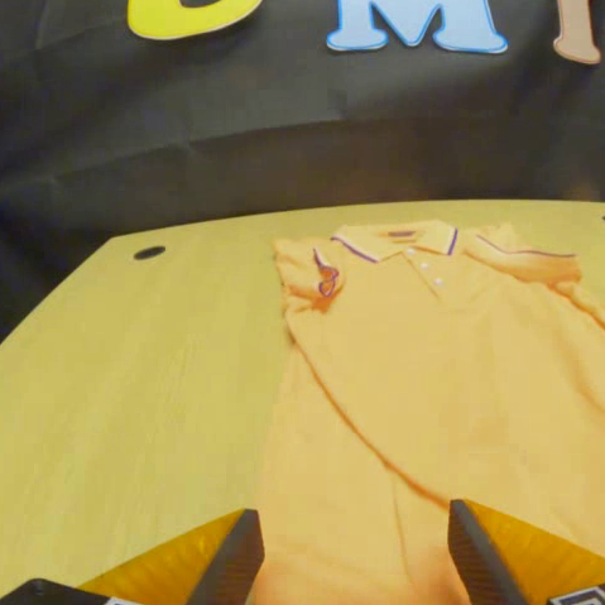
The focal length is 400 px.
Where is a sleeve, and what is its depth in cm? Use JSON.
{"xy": [495, 244], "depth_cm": 51.5}
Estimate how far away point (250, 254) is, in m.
0.593
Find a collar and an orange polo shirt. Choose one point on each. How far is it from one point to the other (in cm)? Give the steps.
Collar: pixel (378, 241), depth ≈ 57.7 cm
Orange polo shirt: pixel (479, 389), depth ≈ 30.0 cm
Difference across the image ≈ 21.0 cm
Depth difference = 57.7 − 30.0 = 27.7 cm
Straight-line distance = √(difference across the image² + depth difference²) = √(21.0² + 27.7²) = 34.8 cm
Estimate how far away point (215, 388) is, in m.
0.324
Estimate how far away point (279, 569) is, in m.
0.184
